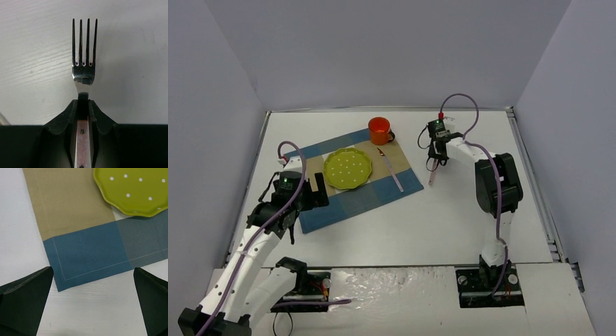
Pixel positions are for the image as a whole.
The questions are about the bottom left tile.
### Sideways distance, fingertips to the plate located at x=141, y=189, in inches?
right 3.7 in

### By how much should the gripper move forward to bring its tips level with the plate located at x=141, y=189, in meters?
around 0.205 m

